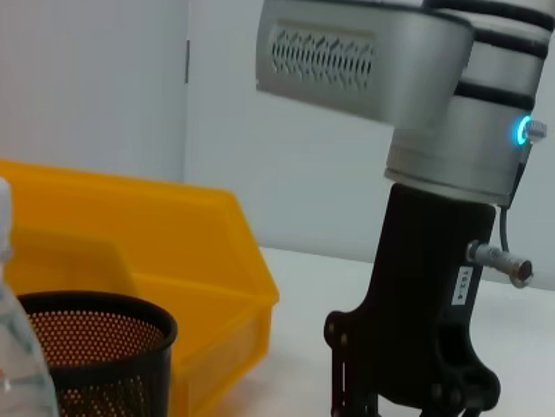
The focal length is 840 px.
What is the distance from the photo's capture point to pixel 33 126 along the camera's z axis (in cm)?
62.5

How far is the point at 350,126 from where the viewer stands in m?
0.83

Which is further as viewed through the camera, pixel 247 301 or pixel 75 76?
pixel 75 76

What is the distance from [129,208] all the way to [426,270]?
0.23m

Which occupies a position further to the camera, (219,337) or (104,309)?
(219,337)

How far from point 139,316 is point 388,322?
0.359 ft

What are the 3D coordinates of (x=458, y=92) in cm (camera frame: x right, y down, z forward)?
(7.4, -4.8, 34.3)

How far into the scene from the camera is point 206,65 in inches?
33.82

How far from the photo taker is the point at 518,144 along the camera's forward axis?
354 mm

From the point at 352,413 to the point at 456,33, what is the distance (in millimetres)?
188

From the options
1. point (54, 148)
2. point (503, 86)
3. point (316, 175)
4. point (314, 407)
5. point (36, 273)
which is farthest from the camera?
point (316, 175)

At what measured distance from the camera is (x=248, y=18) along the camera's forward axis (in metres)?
0.84

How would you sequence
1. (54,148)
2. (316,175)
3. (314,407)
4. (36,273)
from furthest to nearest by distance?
1. (316,175)
2. (54,148)
3. (314,407)
4. (36,273)

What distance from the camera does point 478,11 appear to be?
1.113ft

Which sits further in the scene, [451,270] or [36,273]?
[36,273]

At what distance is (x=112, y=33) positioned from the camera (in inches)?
28.18

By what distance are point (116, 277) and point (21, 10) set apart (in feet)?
0.94

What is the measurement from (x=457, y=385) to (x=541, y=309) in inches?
15.10

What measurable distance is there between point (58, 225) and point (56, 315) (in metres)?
0.19

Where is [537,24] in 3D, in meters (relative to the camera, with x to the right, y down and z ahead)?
(0.105, -0.075, 0.341)

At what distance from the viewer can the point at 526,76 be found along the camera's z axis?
34.6 cm

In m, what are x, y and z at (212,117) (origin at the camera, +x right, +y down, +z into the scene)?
(-0.067, -0.095, 0.867)

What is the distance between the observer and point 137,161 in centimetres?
78.8
